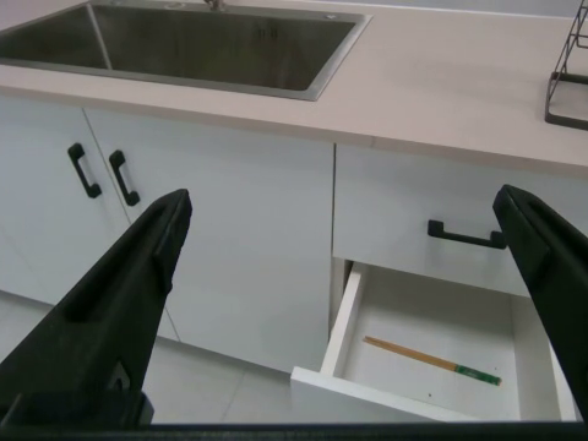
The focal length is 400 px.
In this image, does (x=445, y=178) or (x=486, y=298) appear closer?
(x=445, y=178)

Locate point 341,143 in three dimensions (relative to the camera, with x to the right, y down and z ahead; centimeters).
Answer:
(5.9, -9.6, 51.1)

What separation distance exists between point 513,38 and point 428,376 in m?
0.632

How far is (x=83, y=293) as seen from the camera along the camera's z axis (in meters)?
0.087

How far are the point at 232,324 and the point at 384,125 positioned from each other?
1.838 feet

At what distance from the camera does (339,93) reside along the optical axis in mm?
565

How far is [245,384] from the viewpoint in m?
1.007

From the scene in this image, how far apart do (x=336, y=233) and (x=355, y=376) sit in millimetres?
258

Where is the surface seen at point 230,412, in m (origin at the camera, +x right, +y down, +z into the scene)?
(-0.151, 0.458, 0.965)

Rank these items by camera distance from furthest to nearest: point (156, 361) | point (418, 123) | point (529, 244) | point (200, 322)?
1. point (156, 361)
2. point (200, 322)
3. point (418, 123)
4. point (529, 244)

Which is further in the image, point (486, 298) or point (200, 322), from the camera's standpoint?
point (200, 322)

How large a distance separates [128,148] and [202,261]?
23.9 cm

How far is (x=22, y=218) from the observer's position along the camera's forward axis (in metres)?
0.866

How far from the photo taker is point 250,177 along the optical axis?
23.36 inches

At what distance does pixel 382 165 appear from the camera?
512mm

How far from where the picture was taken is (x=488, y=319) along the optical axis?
744 mm

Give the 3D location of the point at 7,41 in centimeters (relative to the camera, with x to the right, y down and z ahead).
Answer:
(-55.6, -34.9, 82.5)

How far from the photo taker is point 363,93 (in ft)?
1.861

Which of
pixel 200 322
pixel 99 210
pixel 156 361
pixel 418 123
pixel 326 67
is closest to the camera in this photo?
pixel 418 123

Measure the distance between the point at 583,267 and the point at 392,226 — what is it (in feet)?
1.588

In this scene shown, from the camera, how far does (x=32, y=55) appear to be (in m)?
0.865

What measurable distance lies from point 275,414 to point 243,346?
0.645ft

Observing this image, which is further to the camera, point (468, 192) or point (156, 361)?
point (156, 361)
